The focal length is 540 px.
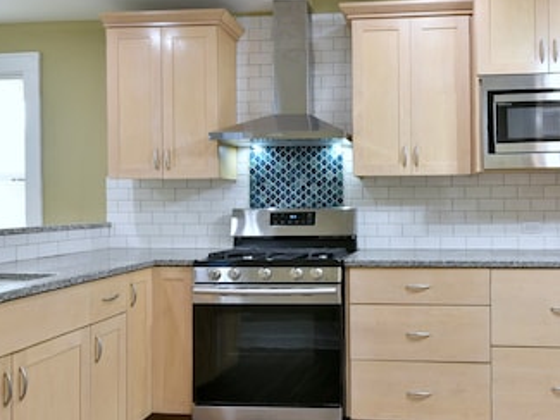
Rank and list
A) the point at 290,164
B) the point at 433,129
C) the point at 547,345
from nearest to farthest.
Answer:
the point at 547,345 → the point at 433,129 → the point at 290,164

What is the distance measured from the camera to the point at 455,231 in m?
3.17

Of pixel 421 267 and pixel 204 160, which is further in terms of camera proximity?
pixel 204 160

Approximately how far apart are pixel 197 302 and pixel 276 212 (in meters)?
0.78

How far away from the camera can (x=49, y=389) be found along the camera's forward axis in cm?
217

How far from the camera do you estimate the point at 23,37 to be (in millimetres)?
4052

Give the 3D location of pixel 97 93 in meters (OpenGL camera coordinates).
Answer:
(-1.19, 0.78, -3.92)

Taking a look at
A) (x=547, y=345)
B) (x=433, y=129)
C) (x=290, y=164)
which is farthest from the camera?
(x=290, y=164)

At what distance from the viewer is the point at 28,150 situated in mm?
4014

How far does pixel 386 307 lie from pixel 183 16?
2.03 metres

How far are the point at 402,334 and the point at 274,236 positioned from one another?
1.07m

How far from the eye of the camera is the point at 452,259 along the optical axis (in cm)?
266

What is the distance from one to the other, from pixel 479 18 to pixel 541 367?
180cm

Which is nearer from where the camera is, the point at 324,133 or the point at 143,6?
the point at 324,133

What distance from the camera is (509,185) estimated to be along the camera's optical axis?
3.08 metres

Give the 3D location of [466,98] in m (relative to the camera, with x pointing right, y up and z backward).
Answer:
(1.02, 0.61, -2.83)

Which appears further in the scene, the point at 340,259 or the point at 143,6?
the point at 143,6

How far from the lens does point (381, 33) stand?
2968 mm

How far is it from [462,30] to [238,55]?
1.44m

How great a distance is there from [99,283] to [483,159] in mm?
1926

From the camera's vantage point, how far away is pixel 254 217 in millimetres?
3400

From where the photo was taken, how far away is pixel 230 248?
348 centimetres

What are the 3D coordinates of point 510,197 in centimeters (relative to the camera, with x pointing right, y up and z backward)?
(139, 8, -308)
